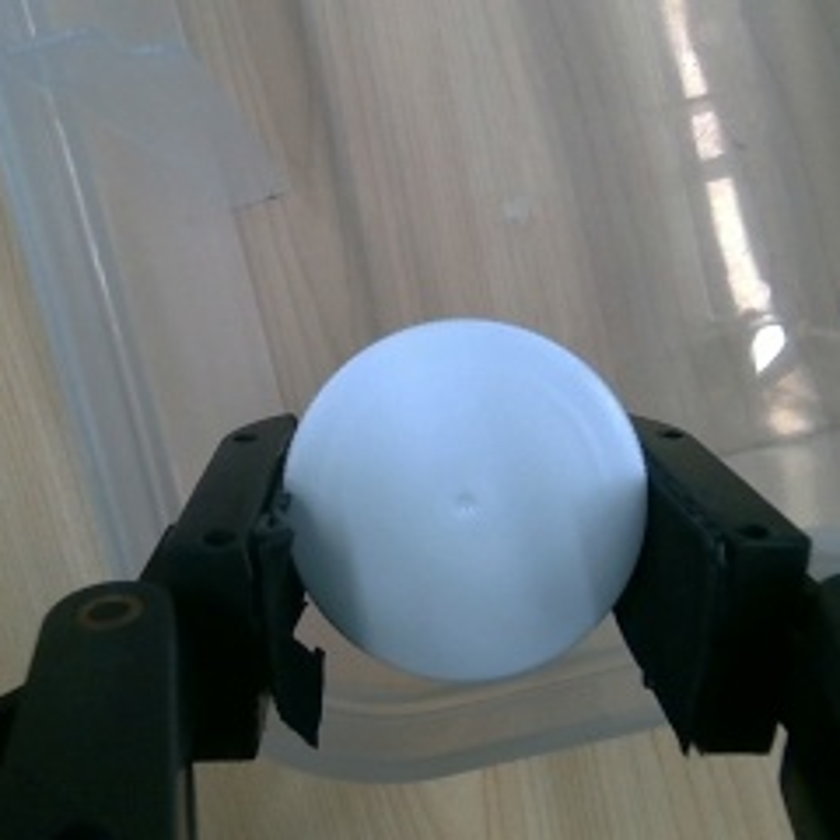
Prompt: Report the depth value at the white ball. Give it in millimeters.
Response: 73 mm.

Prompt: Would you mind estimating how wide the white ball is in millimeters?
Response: 34 mm.

